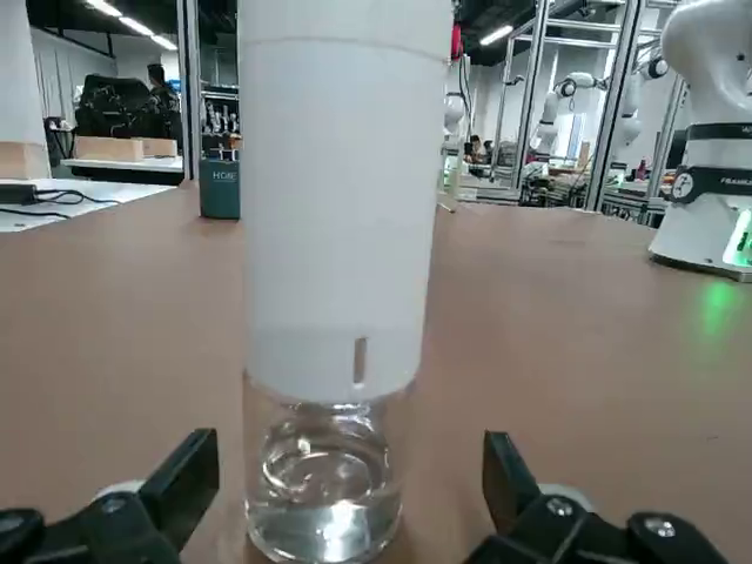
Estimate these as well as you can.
* **wrist-cam fingertip alignment to the lid (centimetres):** 0.1 left / 7.8 up
* **side offset from the jaws to the bottle (centimetres):** 0.9 left
* **the bottle up/down offset (gripper frame) (centimetres):** 1.3 down
